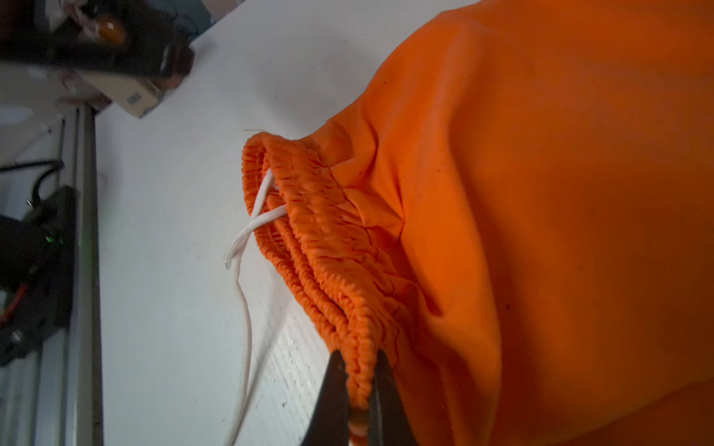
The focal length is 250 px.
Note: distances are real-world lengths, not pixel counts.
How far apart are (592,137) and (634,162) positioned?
0.074 ft

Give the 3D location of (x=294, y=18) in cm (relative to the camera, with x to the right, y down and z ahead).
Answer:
(-8.1, -24.8, 32.7)

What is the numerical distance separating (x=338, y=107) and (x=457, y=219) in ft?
0.54

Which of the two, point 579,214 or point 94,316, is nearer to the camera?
point 579,214

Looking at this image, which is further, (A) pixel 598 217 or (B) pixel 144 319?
(B) pixel 144 319

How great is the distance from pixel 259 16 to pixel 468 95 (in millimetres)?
356

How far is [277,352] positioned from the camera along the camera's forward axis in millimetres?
163

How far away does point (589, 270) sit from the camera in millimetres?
119

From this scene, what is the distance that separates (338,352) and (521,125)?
15.2cm

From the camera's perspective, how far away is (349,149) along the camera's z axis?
18.2cm

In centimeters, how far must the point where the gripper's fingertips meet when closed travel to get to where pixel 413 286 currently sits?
5.5

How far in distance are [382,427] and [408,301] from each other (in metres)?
0.08

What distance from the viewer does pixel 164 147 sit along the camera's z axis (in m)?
0.29

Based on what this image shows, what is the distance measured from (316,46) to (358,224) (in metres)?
0.24

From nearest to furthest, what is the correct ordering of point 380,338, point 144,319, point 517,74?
point 380,338, point 517,74, point 144,319

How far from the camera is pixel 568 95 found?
0.15 m

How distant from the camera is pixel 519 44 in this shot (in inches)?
6.75

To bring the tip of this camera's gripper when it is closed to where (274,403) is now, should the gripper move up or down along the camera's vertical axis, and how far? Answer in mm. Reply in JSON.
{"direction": "down", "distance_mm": 52}

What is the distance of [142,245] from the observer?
9.35 inches

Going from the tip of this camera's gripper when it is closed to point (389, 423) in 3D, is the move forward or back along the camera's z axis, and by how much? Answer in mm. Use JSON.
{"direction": "back", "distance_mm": 34}

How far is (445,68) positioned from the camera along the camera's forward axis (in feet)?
0.52

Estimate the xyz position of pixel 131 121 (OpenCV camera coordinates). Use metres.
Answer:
(-0.308, -0.127, 0.341)

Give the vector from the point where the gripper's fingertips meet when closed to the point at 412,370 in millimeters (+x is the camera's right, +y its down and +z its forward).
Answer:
(27, 17, 27)

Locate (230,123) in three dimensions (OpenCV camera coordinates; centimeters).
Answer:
(-13.9, -10.1, 27.5)

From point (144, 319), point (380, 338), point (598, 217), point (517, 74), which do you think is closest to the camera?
point (380, 338)

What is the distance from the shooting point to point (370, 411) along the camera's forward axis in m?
0.07

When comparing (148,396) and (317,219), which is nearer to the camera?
(317,219)
